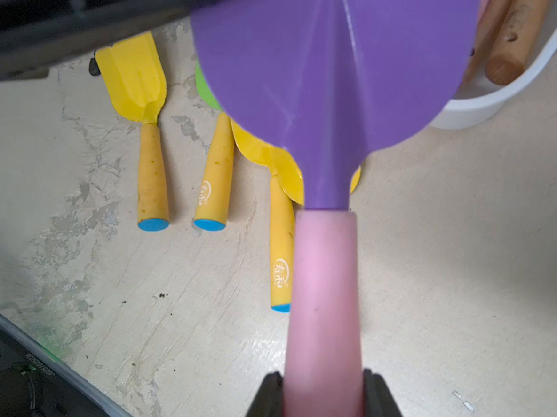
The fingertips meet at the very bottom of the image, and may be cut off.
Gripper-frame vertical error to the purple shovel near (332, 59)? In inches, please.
Shift 3.3 in up.
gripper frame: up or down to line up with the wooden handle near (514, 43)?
It's up.
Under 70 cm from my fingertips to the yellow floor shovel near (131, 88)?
yes
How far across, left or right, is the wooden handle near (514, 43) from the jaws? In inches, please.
It comes to 4.4 in to the right.
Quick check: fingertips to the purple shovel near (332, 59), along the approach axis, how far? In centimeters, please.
2.8 cm ahead.
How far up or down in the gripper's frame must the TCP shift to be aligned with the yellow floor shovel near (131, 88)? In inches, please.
Move 2.0 in up.
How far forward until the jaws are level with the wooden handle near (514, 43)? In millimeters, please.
148 mm forward.
